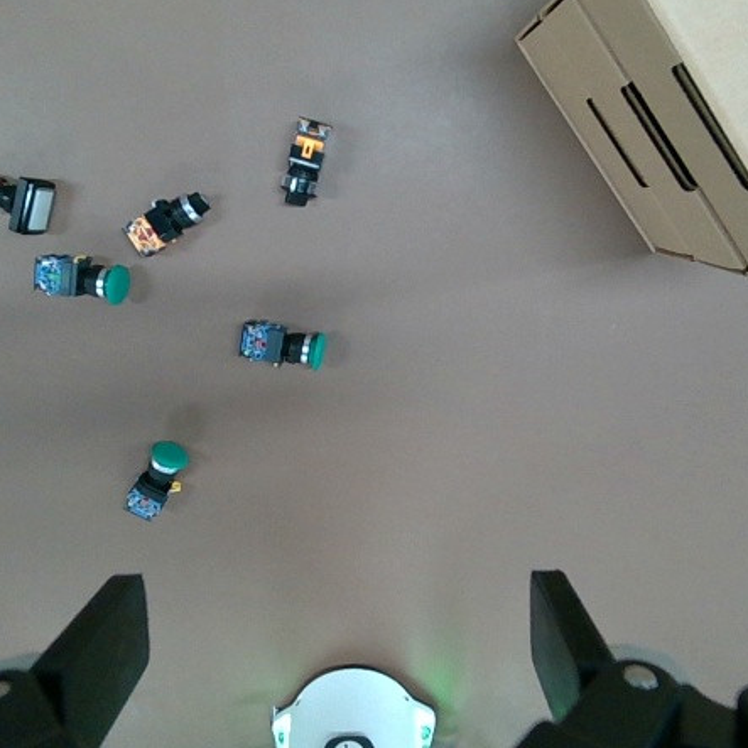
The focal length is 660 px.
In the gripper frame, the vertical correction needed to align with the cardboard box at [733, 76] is 0.185 m up.
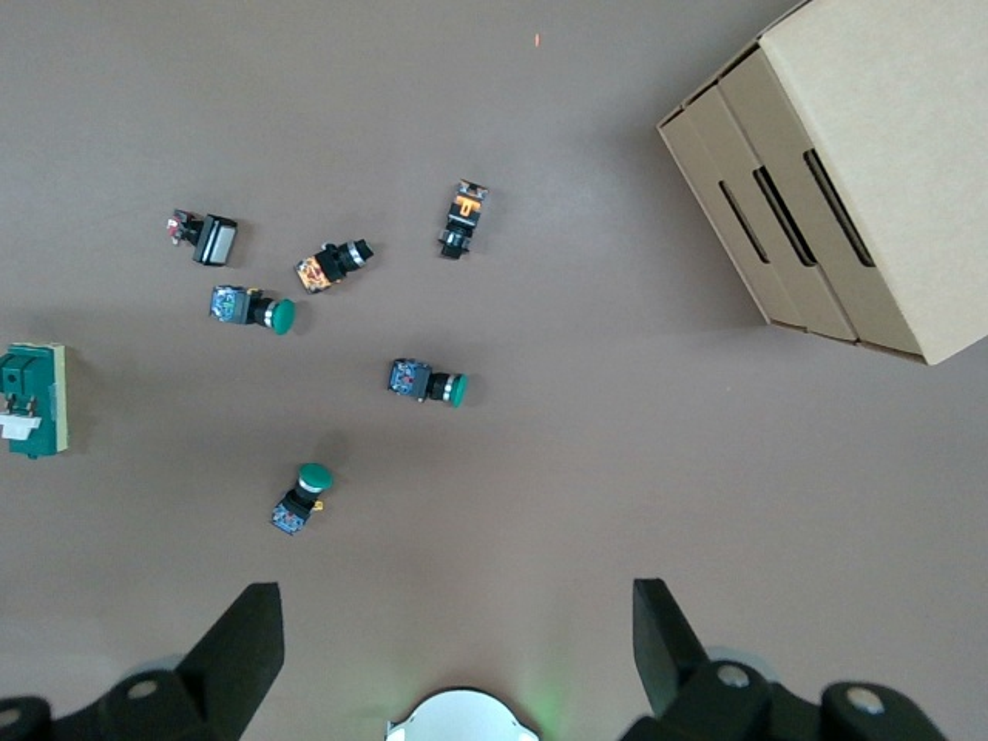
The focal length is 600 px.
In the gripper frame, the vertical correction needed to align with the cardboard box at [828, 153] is 0.172 m up.
